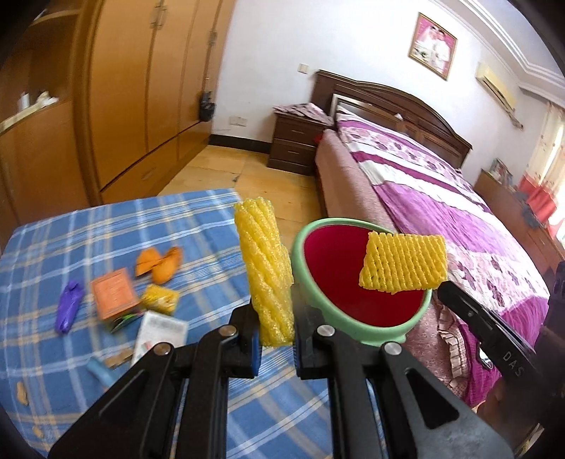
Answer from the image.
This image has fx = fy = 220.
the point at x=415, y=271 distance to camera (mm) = 158
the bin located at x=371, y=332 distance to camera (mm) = 233
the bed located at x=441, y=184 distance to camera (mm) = 1261
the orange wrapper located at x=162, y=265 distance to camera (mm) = 244
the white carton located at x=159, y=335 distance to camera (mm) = 171
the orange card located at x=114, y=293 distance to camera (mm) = 169
